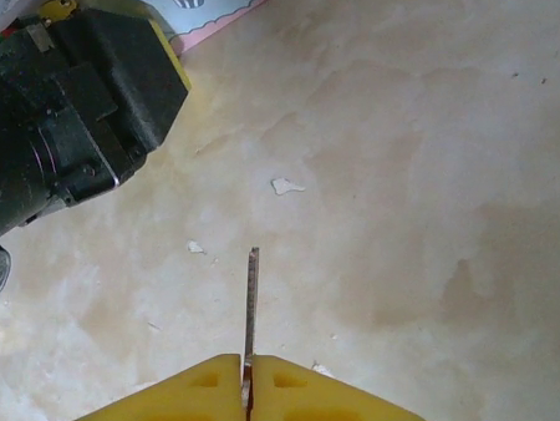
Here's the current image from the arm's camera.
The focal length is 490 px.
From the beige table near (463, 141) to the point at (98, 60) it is 13 centimeters.
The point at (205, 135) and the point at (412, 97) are 10 centimeters apart.
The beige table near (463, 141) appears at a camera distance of 16 centimeters.
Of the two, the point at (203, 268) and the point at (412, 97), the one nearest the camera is the point at (412, 97).
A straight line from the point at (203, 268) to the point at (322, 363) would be 7 centimeters long.
